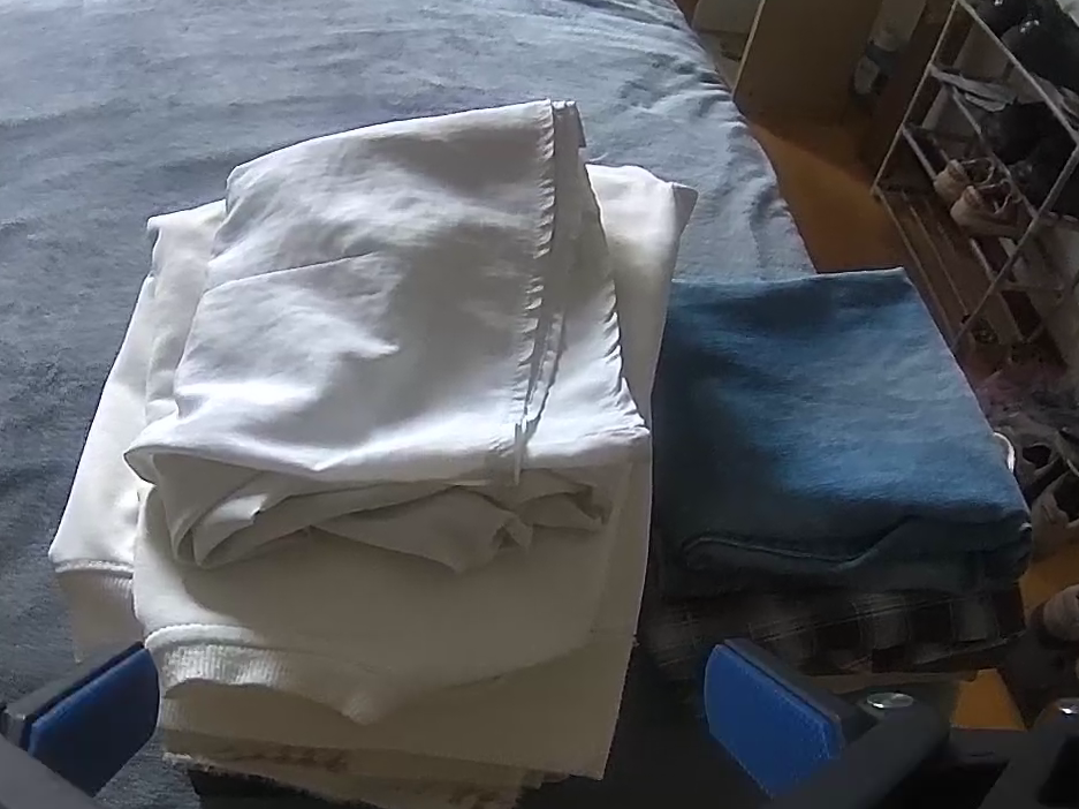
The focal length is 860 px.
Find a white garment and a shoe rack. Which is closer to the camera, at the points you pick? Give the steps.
White garment: pixel (394, 353), depth: about 33.8 cm
Shoe rack: pixel (995, 289), depth: about 125.8 cm
Compare the depths: 33.8 < 125.8
Closer: white garment
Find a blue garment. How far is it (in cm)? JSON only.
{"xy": [822, 440], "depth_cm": 45.4}
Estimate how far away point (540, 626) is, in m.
0.306
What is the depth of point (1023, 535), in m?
0.415
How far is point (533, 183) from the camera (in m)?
0.385
